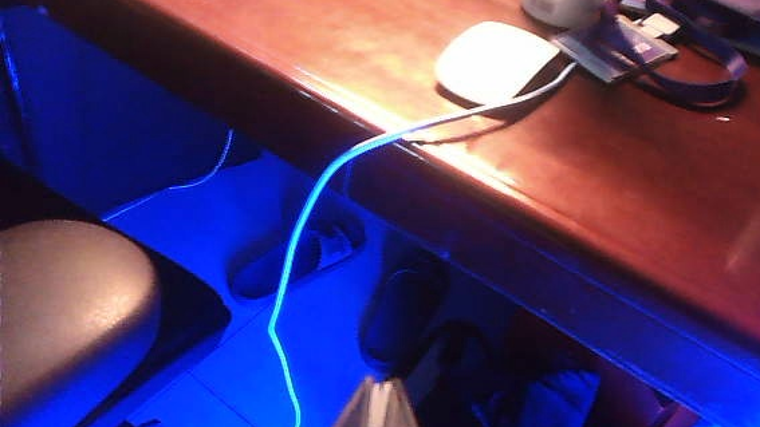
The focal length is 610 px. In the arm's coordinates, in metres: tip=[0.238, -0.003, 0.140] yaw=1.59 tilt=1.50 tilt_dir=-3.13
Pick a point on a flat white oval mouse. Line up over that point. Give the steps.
Flat white oval mouse: at (499, 60)
Spot straight below the gripper: below the image
Gap right in the image ≈ 0.059 m
Gap up in the image ≈ 0.312 m
Image right, in the arm's axes = (cos(yaw), sin(yaw)) = (cos(1.59), sin(1.59)) = (-0.019, 1.000)
Image up, in the arm's axes = (-sin(yaw), cos(yaw)) = (-1.000, -0.019)
Move = gap right · image right + gap up · image up = 0.059 · (-0.019, 1.000) + 0.312 · (-1.000, -0.019) = (-0.313, 0.053) m
Goal = tip + move = (0.238, -0.003) + (-0.313, 0.053) = (-0.075, 0.050) m
Distance to move = √((-0.313)² + 0.053²) = 0.317 m
Already lined up (within 0.02 m)? 0.317 ≥ 0.02, so no
